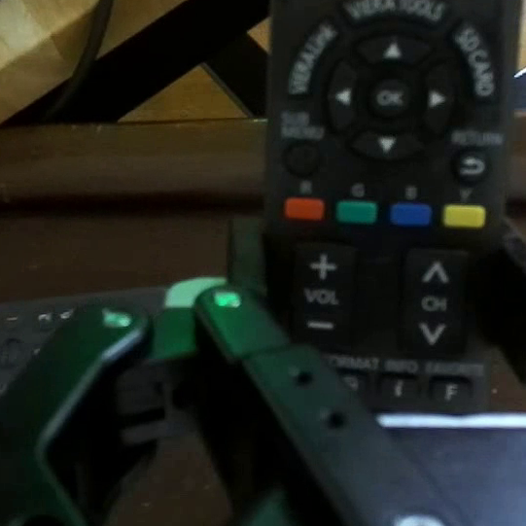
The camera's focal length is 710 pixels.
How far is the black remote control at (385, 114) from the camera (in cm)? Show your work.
Real span ≈ 4.7 cm
Edge pixels: (269, 108), (509, 122)
Apparent span = √((509 − 269)² + (122 − 108)²) = 240 px
Depth = focal length × real span / apparent span = 710 × 4.7 / 240 = 13.9 cm
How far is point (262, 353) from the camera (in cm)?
10.2
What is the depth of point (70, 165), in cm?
31.8
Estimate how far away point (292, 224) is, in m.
0.146
